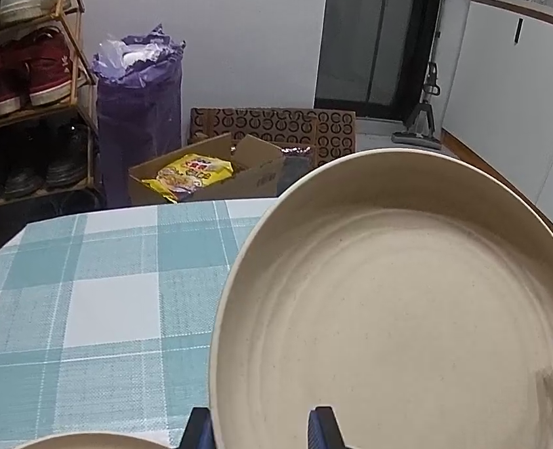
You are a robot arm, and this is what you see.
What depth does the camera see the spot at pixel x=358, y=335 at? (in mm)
It's about 154mm away.
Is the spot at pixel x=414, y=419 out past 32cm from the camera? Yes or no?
no
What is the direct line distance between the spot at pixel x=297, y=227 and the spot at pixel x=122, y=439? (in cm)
approx 14.1cm
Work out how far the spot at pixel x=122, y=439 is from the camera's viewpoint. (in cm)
Its depth is about 17.7cm.
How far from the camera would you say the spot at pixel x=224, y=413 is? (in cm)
The camera is 11.5cm from the spot at pixel x=224, y=413.
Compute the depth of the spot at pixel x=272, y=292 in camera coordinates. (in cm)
Somewhere near 15.1cm.
